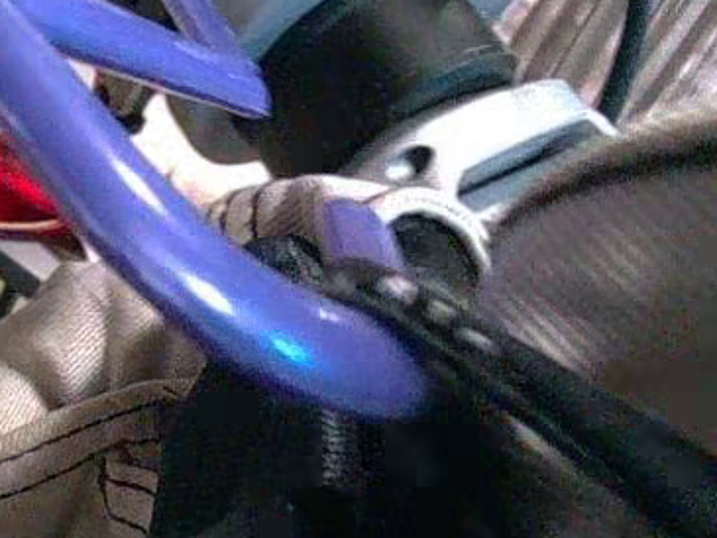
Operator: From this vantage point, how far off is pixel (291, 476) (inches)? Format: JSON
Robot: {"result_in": 2.7}
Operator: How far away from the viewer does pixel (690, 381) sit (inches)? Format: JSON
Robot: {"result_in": 3.4}
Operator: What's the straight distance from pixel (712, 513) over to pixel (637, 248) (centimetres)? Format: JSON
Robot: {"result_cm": 3.2}
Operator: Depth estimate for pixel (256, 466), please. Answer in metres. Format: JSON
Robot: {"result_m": 0.071}
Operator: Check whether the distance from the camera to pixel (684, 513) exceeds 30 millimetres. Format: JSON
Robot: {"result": true}
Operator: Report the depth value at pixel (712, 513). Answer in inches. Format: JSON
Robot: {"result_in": 2.8}
